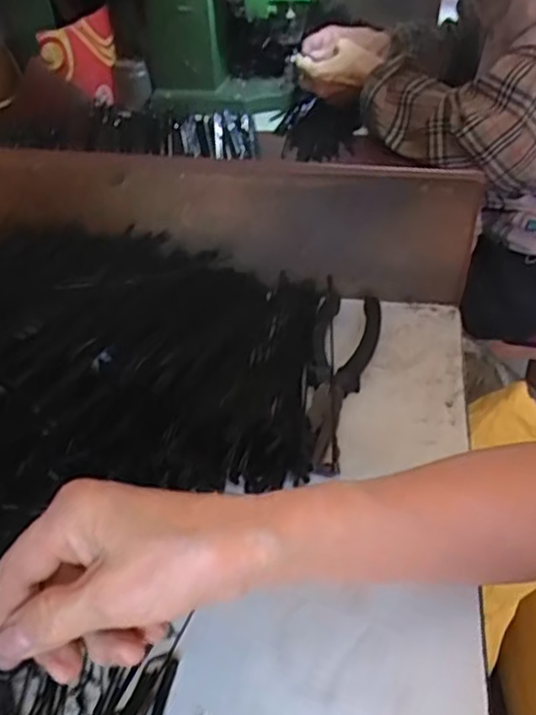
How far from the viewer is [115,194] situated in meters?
0.558

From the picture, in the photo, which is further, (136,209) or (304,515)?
(136,209)

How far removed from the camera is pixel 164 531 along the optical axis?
0.253 m

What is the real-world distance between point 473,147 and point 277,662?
1.958ft

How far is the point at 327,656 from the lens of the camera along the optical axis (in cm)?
33.5

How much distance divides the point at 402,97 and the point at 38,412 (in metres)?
0.621

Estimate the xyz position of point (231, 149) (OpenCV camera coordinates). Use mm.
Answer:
(-44, -250, 800)

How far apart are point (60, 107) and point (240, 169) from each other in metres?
0.383

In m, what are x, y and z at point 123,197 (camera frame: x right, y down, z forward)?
(-0.121, -0.134, 0.560)

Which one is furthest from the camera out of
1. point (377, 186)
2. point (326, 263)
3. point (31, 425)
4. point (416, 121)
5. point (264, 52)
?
point (264, 52)

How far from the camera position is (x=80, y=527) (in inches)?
10.26

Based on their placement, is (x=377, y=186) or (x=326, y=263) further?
(x=326, y=263)

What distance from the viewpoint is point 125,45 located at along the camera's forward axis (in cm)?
94.0

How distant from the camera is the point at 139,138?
78.3 centimetres

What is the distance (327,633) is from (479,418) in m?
0.387

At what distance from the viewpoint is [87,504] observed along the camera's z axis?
0.259m

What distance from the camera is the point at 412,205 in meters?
0.520

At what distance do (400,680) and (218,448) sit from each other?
0.171m

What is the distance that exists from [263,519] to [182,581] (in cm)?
3.8

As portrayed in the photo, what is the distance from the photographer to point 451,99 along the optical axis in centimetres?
74.3

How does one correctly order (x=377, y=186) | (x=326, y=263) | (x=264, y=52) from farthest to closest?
(x=264, y=52) → (x=326, y=263) → (x=377, y=186)

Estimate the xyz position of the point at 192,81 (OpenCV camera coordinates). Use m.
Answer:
(-0.106, -0.390, 0.940)

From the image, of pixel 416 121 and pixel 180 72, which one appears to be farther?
pixel 180 72
